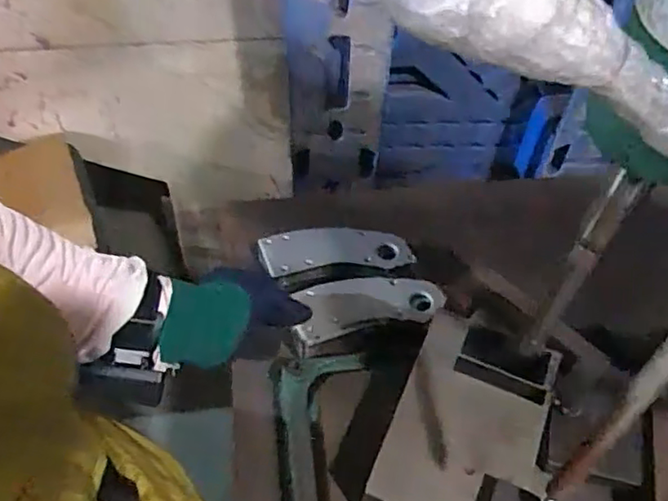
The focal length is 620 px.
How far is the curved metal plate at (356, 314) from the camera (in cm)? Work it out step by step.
Opposite edges: (290, 333), (439, 289)
Real span ≈ 17.2 cm
Span in pixels = √((439 - 290)² + (333 - 289)²) = 155 px
Distance = focal length × real span / span in pixels = 620 × 17.2 / 155 = 68.8 cm
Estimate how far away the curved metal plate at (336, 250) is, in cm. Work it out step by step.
Opposite edges: (257, 255), (408, 244)
Real span ≈ 18.1 cm
Span in pixels = √((408 - 257)² + (255 - 244)²) = 151 px
Distance = focal length × real span / span in pixels = 620 × 18.1 / 151 = 74.3 cm
